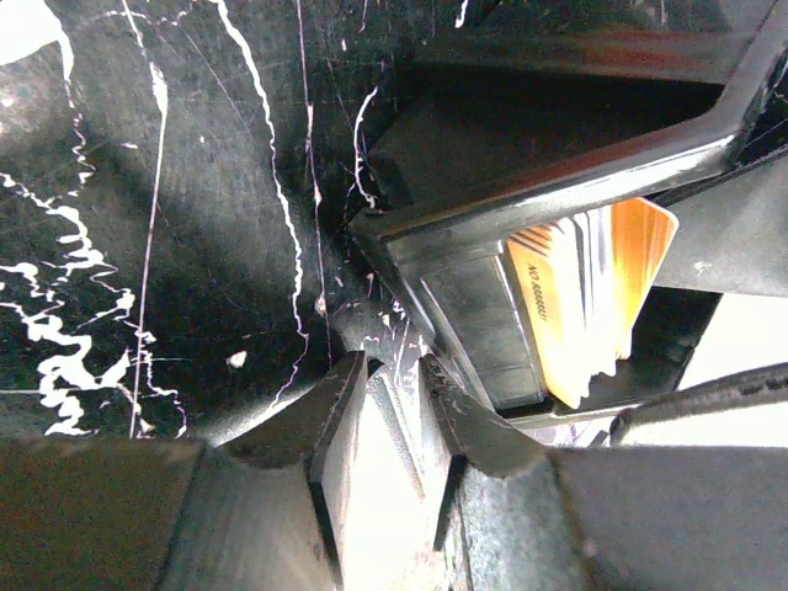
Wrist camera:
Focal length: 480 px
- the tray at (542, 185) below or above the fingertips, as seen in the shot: above
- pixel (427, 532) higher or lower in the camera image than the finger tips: lower
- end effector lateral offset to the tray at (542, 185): right: 3.0 centimeters
